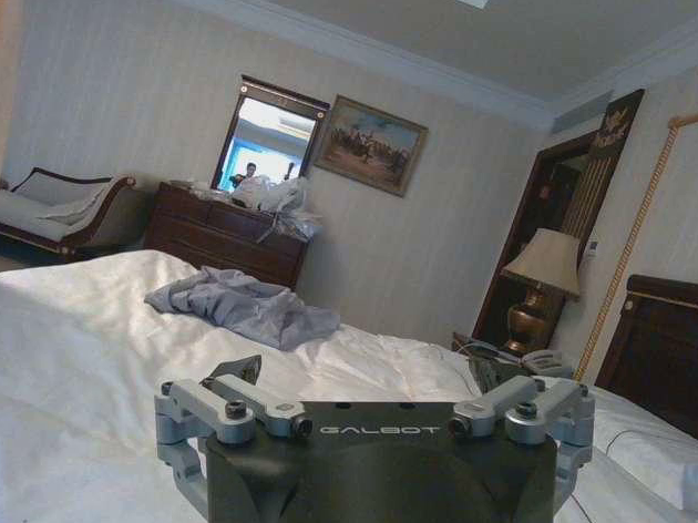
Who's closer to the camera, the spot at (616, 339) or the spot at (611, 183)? The spot at (616, 339)
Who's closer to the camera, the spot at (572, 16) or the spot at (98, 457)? The spot at (98, 457)
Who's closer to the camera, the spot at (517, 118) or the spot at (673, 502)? The spot at (673, 502)
